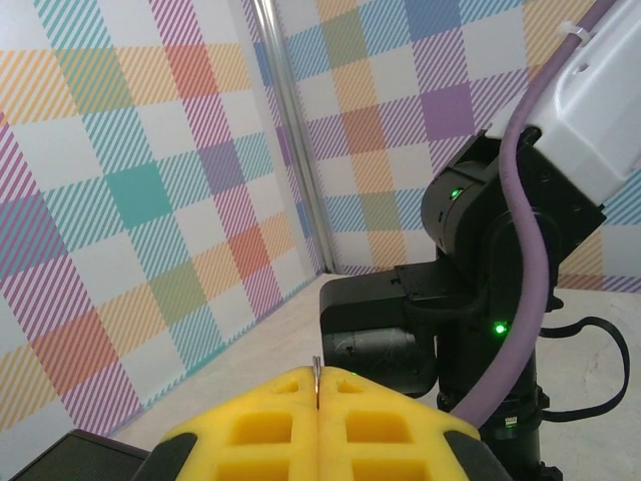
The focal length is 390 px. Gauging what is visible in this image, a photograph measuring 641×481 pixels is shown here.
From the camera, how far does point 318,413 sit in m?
0.07

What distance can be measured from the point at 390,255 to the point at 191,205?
44.5 cm

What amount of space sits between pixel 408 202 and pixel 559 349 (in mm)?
406

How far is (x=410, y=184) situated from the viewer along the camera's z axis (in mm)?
799

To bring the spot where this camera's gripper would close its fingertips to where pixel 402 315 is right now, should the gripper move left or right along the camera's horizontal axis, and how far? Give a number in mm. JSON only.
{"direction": "right", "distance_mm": 47}

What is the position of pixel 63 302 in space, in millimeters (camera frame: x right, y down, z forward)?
(-348, 84, 540)

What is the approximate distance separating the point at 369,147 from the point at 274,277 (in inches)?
13.44

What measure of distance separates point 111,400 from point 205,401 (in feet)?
0.48

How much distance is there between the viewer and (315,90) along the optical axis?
841mm

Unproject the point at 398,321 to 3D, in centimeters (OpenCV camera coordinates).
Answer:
(4.6, 4.4, 21.7)

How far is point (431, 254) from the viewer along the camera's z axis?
83.0 cm

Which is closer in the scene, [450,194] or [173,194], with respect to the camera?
[450,194]

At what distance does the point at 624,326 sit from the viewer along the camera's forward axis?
50.4 centimetres

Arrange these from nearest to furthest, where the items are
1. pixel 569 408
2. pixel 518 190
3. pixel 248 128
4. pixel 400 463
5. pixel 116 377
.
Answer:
pixel 400 463 → pixel 518 190 → pixel 569 408 → pixel 116 377 → pixel 248 128

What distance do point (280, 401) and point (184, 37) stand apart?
0.77 meters

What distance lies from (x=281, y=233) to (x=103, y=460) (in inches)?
21.86

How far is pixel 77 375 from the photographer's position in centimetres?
55.1

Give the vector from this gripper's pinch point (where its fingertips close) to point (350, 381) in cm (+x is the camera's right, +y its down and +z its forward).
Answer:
(0.7, -0.6, -1.1)

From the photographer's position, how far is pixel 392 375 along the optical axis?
215 mm

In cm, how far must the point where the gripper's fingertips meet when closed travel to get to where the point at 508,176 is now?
13.3

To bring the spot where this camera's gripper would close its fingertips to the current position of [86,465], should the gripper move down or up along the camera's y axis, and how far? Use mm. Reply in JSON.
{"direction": "down", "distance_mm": 199}

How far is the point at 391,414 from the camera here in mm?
70

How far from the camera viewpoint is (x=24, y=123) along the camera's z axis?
19.98 inches

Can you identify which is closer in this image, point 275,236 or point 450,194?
point 450,194

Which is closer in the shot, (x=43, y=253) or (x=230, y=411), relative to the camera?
(x=230, y=411)

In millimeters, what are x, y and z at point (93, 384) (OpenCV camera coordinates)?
(-322, 207, 567)

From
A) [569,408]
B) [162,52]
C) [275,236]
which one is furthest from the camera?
[275,236]
